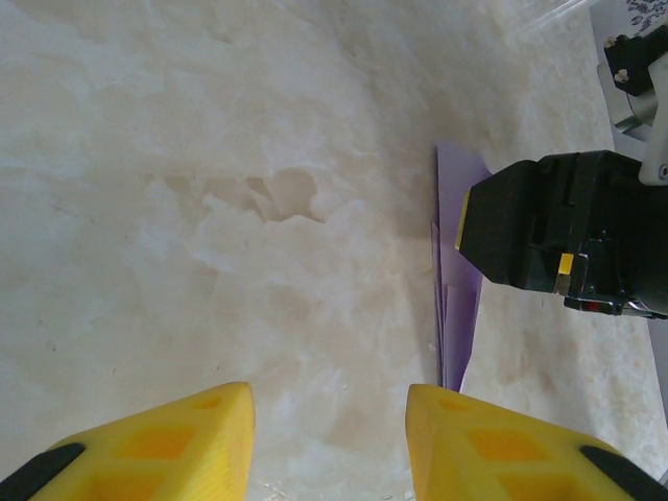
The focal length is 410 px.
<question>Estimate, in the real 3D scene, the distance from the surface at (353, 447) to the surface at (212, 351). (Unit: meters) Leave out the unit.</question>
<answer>0.087</answer>
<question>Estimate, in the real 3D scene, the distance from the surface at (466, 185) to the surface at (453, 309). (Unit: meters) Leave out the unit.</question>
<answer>0.097</answer>
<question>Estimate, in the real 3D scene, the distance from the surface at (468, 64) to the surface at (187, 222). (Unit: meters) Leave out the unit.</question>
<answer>0.287</answer>
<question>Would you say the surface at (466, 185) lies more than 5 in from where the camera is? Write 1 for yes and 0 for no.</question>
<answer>1</answer>
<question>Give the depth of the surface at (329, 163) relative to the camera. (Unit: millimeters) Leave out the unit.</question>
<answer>218</answer>
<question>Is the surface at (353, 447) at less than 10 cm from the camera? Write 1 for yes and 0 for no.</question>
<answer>0</answer>
